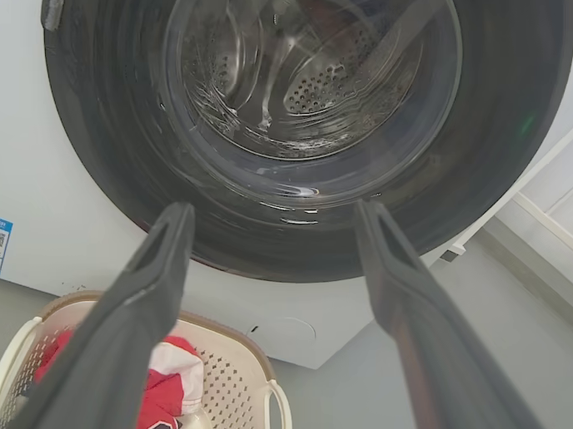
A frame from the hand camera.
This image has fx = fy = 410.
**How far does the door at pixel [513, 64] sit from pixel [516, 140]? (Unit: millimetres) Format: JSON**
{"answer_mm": 82}

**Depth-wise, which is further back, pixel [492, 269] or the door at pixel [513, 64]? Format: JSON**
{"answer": "pixel [492, 269]"}

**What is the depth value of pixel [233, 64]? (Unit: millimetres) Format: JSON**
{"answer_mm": 442}

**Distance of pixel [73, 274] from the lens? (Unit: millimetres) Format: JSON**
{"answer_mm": 573}

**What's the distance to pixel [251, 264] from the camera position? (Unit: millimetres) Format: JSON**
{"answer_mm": 507}

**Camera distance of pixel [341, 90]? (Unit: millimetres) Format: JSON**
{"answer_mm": 474}

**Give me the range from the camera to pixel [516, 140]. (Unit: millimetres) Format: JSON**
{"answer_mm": 419}

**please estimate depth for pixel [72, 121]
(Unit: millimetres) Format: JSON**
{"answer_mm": 400}

